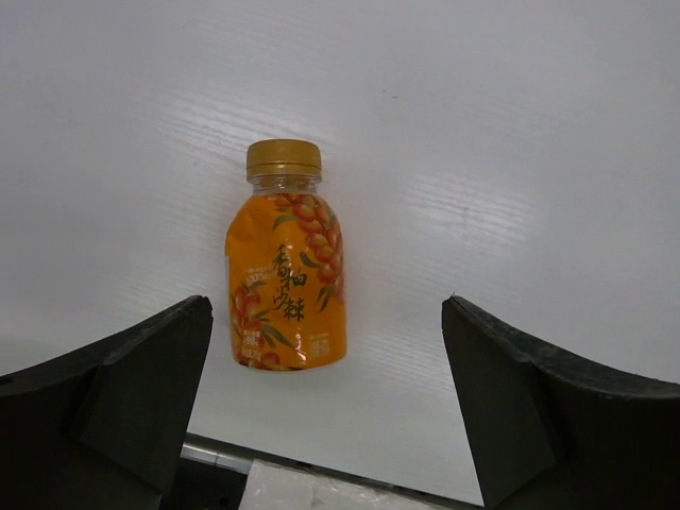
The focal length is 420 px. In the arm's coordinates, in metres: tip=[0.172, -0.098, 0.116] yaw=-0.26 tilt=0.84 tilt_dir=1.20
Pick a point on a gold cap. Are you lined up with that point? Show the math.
Gold cap: at (284, 158)
Going straight down, the gripper lands at: (317, 288)
Offset right in the picture ≈ -0.015 m
Offset up in the picture ≈ 0.064 m
Picture right, in the arm's axes = (cos(yaw), sin(yaw)) = (cos(-0.26), sin(-0.26)) = (0.966, -0.257)
Picture up, in the arm's axes = (-sin(yaw), cos(yaw)) = (0.257, 0.966)
Move = offset right × picture right + offset up × picture up = -0.015 × (0.966, -0.257) + 0.064 × (0.257, 0.966) = (0.002, 0.066) m
New position = tip + move = (0.172, -0.098) + (0.002, 0.066) = (0.174, -0.032) m
Length of the move = √(0.002² + 0.066²) = 0.066 m
Lined up (within 0.02 m)? 0.066 ≥ 0.02, so no
